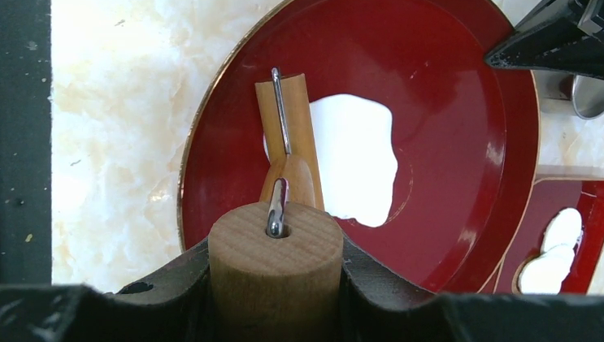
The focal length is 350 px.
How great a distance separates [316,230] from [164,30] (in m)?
0.16

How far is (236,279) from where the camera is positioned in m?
0.08

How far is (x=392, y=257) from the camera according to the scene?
0.30m

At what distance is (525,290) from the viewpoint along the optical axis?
393mm

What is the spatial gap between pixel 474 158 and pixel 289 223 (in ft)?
0.88

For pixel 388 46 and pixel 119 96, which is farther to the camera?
pixel 388 46

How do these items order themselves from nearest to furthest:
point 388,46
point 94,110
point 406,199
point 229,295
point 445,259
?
point 229,295, point 94,110, point 388,46, point 406,199, point 445,259

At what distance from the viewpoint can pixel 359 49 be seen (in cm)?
24.1

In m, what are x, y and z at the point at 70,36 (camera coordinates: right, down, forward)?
(-0.120, -0.070, 0.176)

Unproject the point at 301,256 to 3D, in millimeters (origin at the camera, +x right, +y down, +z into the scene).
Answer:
(0, 20, 81)

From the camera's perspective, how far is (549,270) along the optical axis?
0.40m

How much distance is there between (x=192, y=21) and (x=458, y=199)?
10.24 inches

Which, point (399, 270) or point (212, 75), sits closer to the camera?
point (212, 75)

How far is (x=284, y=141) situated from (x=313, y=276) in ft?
0.46

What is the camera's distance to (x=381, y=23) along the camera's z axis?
24.2cm

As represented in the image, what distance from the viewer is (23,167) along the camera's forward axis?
0.611 feet

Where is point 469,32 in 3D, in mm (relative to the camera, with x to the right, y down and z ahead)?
(126, -104, 268)

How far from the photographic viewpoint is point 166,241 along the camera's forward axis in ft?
0.73

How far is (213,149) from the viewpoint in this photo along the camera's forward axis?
21.3cm

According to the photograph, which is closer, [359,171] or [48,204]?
[48,204]

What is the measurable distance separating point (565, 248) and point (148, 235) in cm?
43.5

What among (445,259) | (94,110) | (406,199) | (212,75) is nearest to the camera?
(94,110)

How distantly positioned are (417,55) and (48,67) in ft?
0.77
